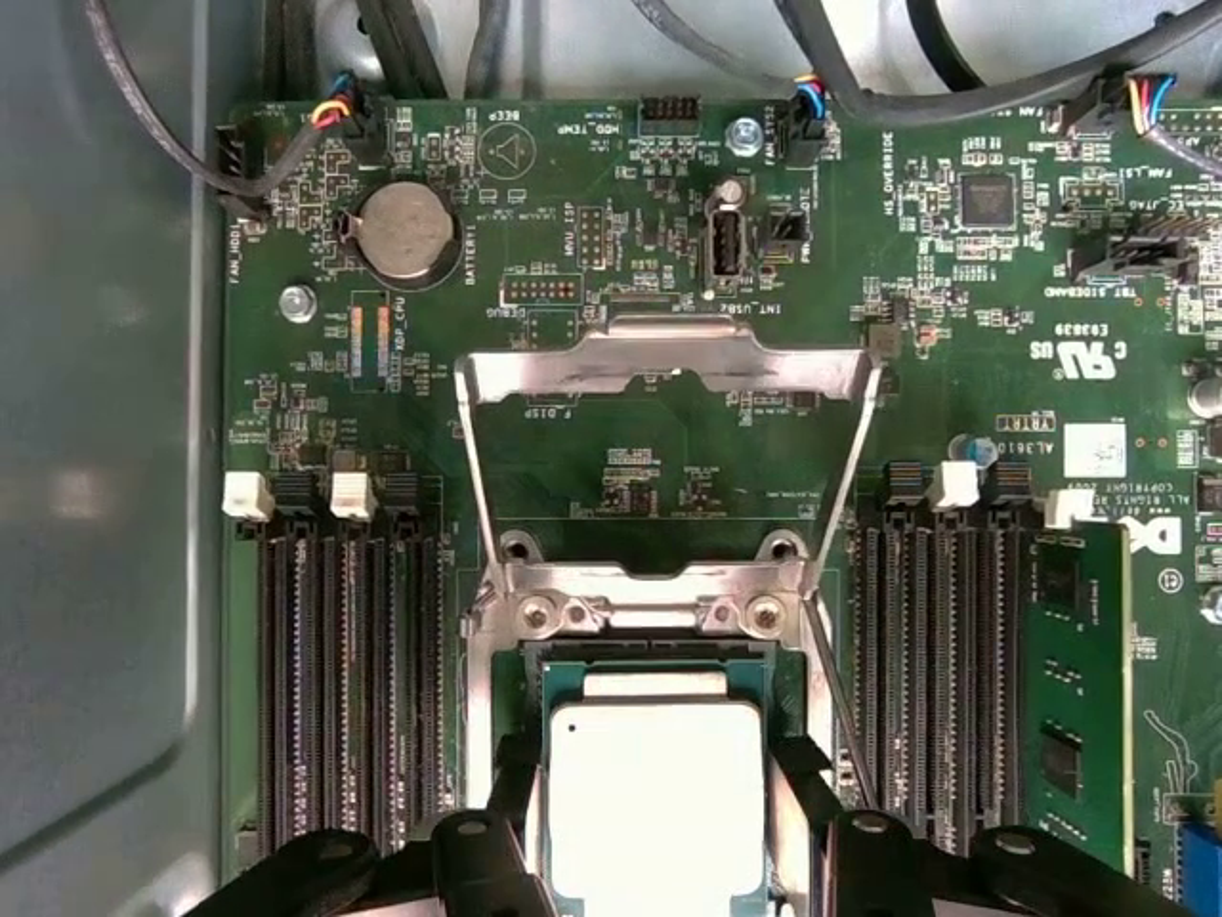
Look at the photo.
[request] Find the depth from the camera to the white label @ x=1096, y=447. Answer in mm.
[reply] It's 159 mm away.
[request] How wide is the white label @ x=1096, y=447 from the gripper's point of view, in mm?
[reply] That'd be about 13 mm.
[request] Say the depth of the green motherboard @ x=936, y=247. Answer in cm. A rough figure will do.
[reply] Maybe 16 cm.
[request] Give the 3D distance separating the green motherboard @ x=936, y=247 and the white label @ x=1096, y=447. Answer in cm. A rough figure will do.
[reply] Somewhere around 5 cm.
